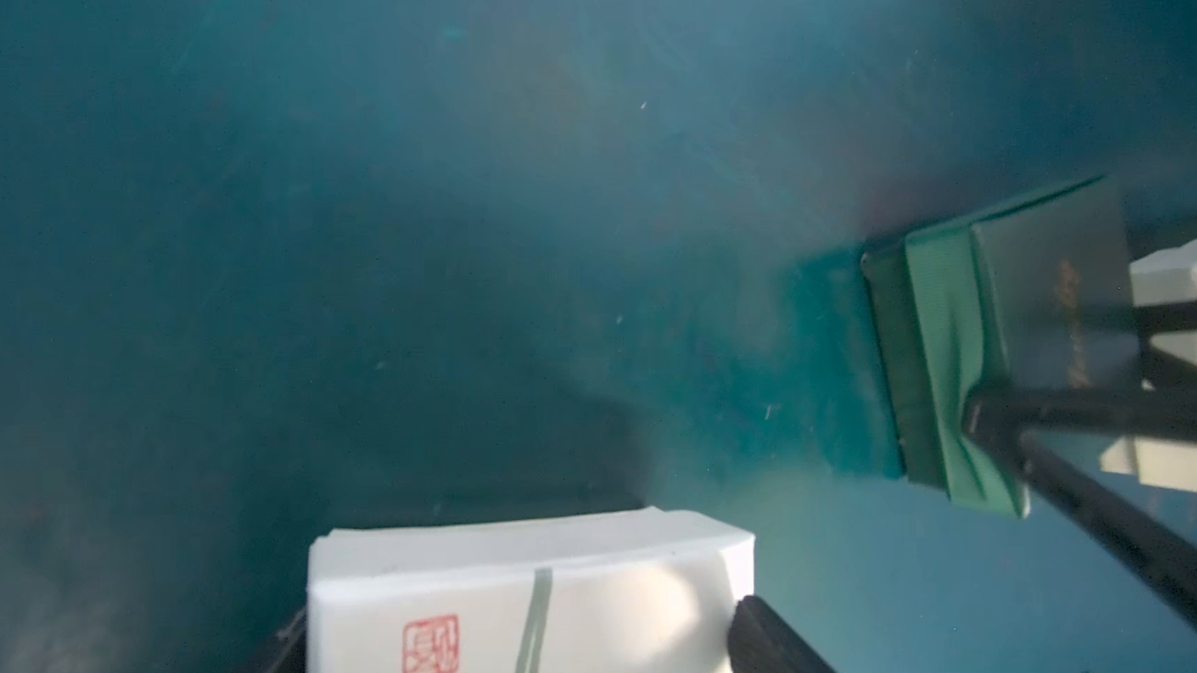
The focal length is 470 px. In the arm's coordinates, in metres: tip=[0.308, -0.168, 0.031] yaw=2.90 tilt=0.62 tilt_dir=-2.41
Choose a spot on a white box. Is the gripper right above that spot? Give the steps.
White box: at (631, 574)
Going straight down, the gripper lands at: (530, 597)
Offset right in the picture: about 0.012 m
Offset up in the picture: about 0.009 m
Picture right, in the arm's axes = (cos(yaw), sin(yaw)) = (cos(2.90), sin(2.90)) = (-0.971, 0.239)
Picture up, in the arm's axes = (-sin(yaw), cos(yaw)) = (-0.239, -0.971)
Move = offset right * picture right + offset up * picture up = 0.012 * (-0.971, 0.239) + 0.009 * (-0.239, -0.971) = (-0.014, -0.006) m
New position = tip + move = (0.308, -0.168) + (-0.014, -0.006) = (0.294, -0.174) m
Length of the move = sqrt((-0.014)^2 + (-0.006)^2) = 0.015 m
Lined up (within 0.02 m)? 0.015 < 0.02, so yes
